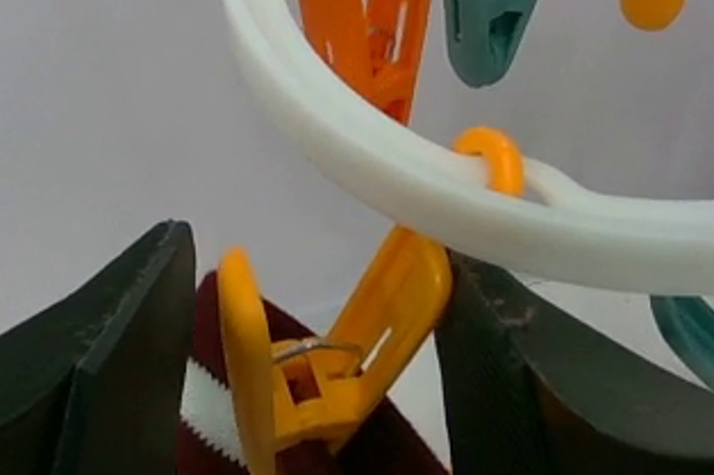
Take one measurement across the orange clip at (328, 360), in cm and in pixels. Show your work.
Physical span ≈ 3.2 cm
Edge pixels: (228, 373), (418, 349)
Span in the image = √((418 − 228)² + (373 − 349)²) = 192 px
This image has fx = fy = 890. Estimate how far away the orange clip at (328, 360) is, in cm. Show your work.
Depth = focal length × physical span / span in the image = 890 × 3.2 / 192 = 14.8 cm
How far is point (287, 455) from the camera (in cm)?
15.2
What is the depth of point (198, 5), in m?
0.509
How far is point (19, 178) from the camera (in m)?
0.568
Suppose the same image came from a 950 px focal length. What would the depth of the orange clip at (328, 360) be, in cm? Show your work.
Depth = focal length × physical span / span in the image = 950 × 3.2 / 192 = 15.8 cm
